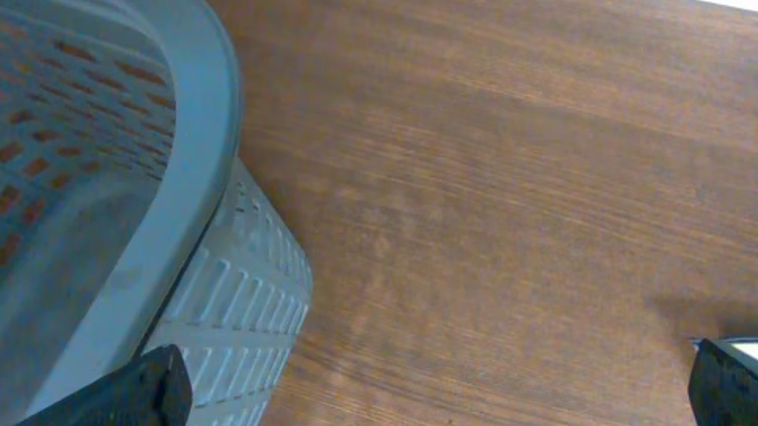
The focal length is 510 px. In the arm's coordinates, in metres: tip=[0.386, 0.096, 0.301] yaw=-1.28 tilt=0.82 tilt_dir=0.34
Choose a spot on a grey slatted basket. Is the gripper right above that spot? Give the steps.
Grey slatted basket: at (80, 205)
Spot straight below the gripper: (465, 382)
Gap right in the picture ≈ -0.313 m
Gap up in the picture ≈ 0.131 m
Picture right, in the arm's axes = (cos(yaw), sin(yaw)) = (cos(-1.28), sin(-1.28)) = (0.287, -0.958)
Picture up, in the arm's axes = (-sin(yaw), cos(yaw)) = (0.958, 0.287)
Move = gap right × picture right + gap up × picture up = -0.313 × (0.287, -0.958) + 0.131 × (0.958, 0.287) = (0.036, 0.337) m
Goal = tip + move = (0.386, 0.096) + (0.036, 0.337) = (0.422, 0.433) m
Distance to move = √(0.036² + 0.337²) = 0.339 m
Lined up (within 0.02 m)? 0.339 ≥ 0.02, so no
